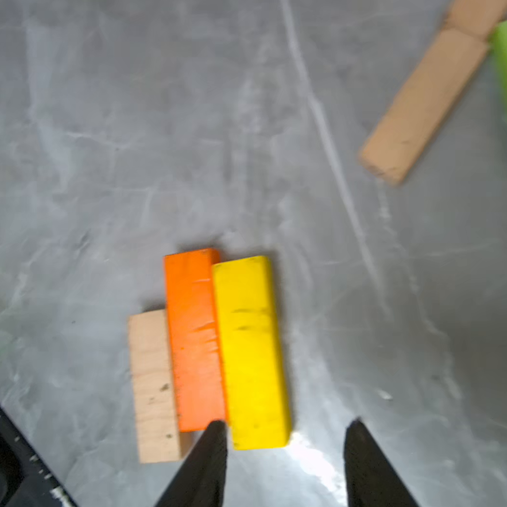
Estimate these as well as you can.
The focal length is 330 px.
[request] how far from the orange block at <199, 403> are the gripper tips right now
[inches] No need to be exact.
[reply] roughly 4 inches
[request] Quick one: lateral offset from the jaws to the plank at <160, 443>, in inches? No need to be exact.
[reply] 3 inches to the left
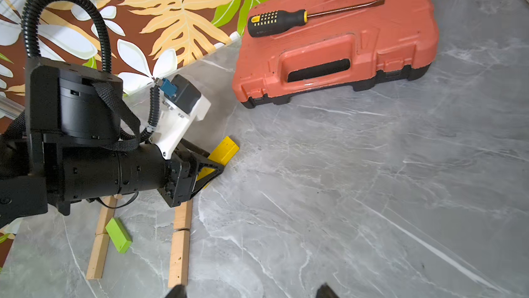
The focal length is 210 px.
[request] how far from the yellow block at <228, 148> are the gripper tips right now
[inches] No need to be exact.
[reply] roughly 11 inches
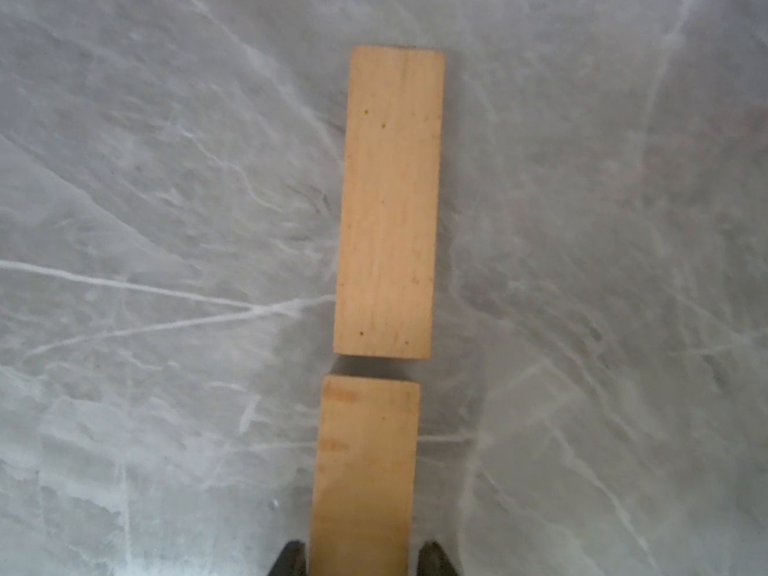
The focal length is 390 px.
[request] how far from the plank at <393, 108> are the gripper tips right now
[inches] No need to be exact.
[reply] roughly 4 inches
